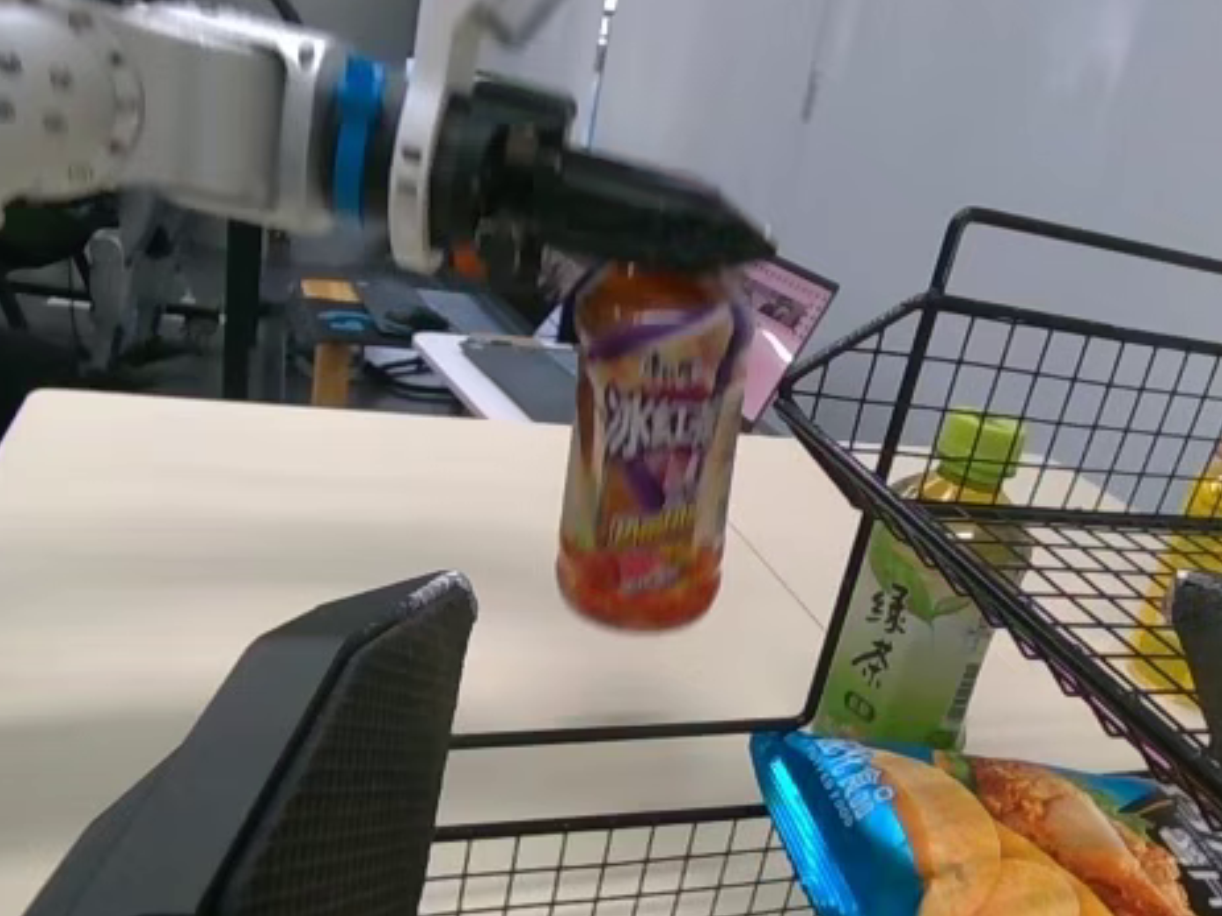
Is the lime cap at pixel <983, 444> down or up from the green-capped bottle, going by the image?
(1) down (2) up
(2) up
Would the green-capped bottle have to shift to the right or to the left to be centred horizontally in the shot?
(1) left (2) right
(1) left
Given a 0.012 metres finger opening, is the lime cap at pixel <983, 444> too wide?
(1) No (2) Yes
(2) Yes
